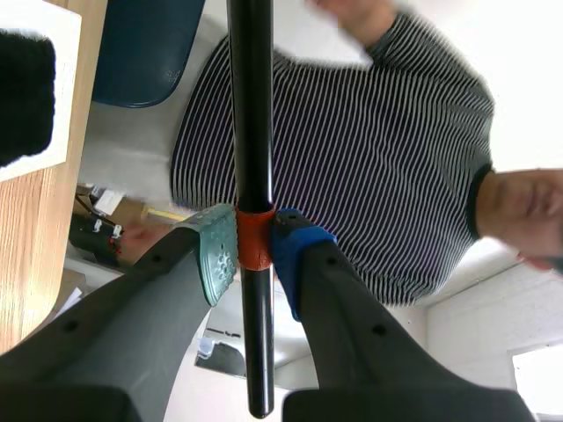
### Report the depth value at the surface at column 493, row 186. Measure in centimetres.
57.6 cm.

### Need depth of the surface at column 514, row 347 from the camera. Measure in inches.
73.1 in.

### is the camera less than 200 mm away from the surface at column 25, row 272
No.

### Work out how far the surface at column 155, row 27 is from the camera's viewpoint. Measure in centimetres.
48.5 cm.

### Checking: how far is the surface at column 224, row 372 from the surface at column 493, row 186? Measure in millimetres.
2157 mm.

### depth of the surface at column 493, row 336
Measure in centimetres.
201.8 cm.

